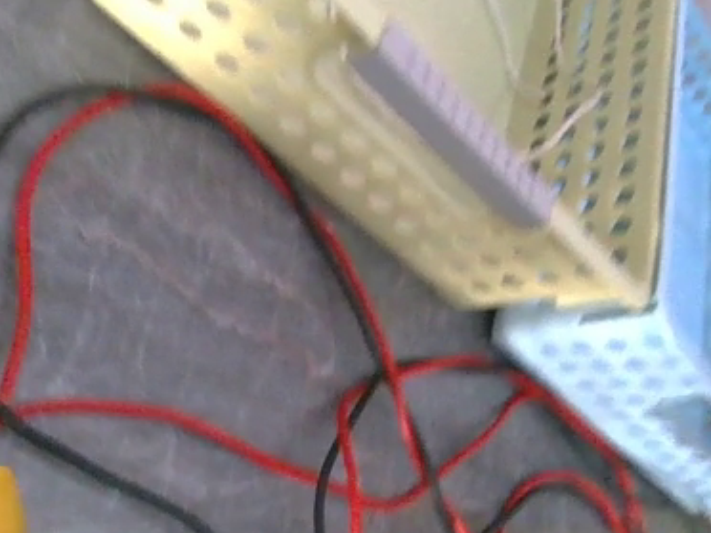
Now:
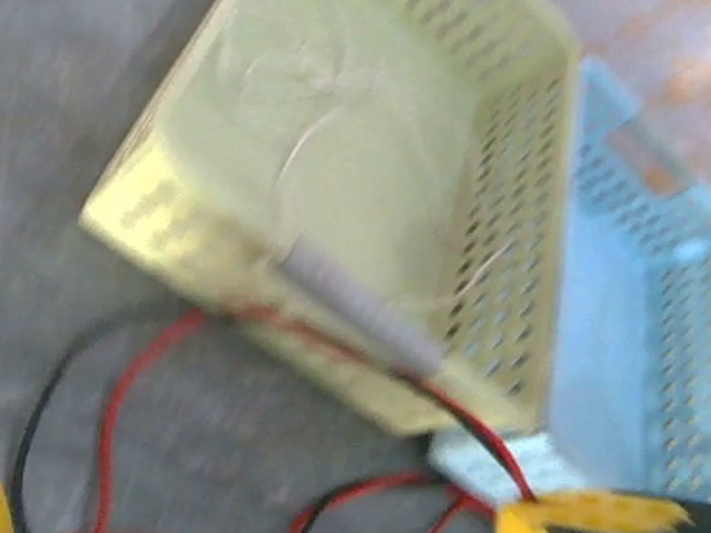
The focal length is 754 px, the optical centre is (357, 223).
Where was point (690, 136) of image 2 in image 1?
out of view
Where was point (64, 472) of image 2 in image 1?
[60, 317]
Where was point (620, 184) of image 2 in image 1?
[703, 53]
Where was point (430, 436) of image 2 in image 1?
[498, 313]
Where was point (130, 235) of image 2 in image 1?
[155, 12]
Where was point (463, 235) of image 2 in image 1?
[539, 86]
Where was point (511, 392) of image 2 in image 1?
[614, 261]
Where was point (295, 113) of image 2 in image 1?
out of view
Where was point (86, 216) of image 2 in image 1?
out of view
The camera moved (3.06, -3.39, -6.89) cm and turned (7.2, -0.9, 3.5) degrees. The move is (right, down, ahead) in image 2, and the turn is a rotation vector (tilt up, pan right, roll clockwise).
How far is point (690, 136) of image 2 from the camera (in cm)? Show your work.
Same point in image 1: out of view, so can't triangulate
Estimated depth ≈ 63.1 cm
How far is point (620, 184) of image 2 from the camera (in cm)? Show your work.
Same point in image 1: (703, 53)
Lens distortion: small
With the camera's turn undone = (703, 53) rotated by (-7.2, 0.9, -3.5) degrees = (702, 129)
Parallax in x = 702 - 620 = 82 px
Pixels from centre = 702 - 357 = 345 px
Depth = (focal length × move right - pixels from centre × move ahead) / parallax = (754 × 3.06 - 345 × (-6.89)) / 82 = (2307.24 - (-2377.05)) / 82 = 4684.29 / 82 = 57.1 cm
